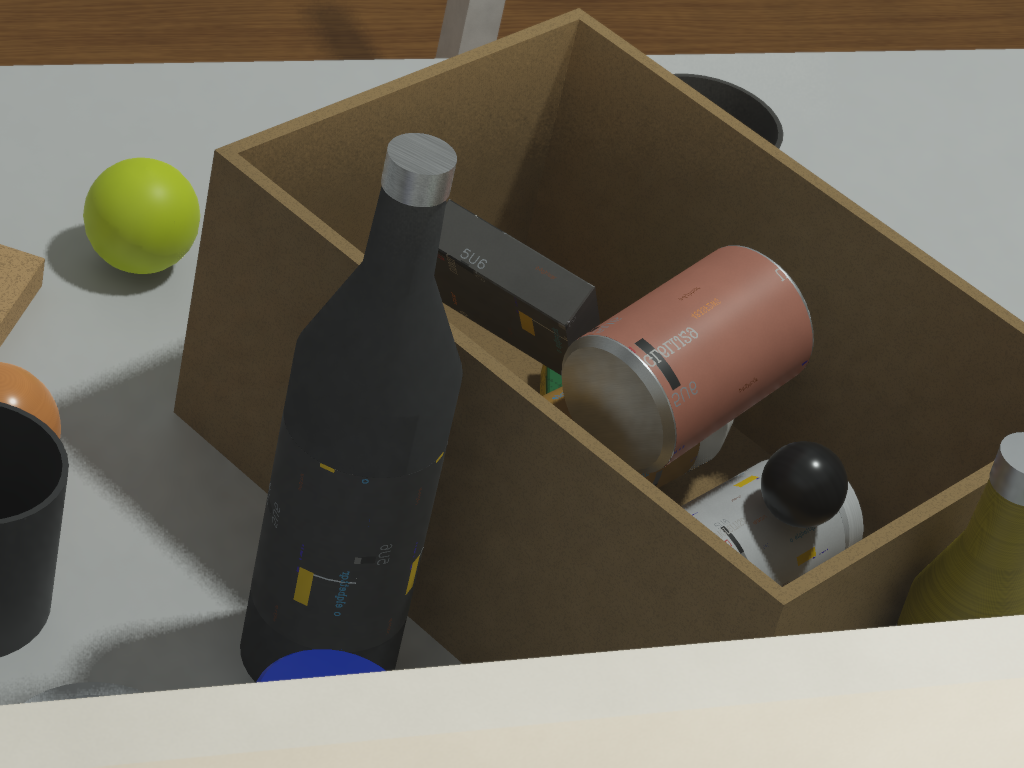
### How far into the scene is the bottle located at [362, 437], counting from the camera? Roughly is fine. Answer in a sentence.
The bottle located at [362, 437] lies at roughly 1.4 meters from the camera.

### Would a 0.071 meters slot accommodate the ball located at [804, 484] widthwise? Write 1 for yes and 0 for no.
1

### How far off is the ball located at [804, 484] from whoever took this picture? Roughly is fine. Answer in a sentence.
The depth of the ball located at [804, 484] is 1.5 meters.

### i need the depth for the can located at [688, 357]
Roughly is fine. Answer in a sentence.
The estimated depth of the can located at [688, 357] from the camera is 1.5 meters.

